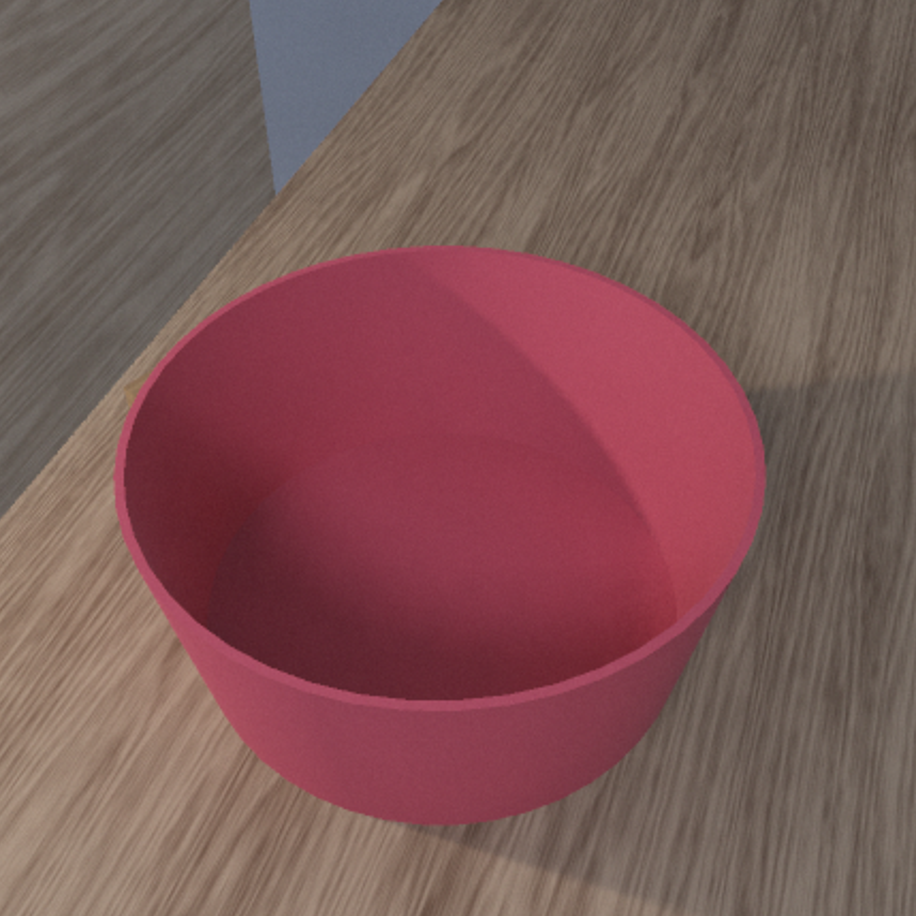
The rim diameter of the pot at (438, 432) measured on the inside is 21.0 cm.
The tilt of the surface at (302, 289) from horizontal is 82°.
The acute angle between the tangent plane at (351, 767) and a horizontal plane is 82°.
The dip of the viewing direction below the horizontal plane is 46°.
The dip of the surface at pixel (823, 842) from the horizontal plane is 0°.
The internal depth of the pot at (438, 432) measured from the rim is 9.0 cm.
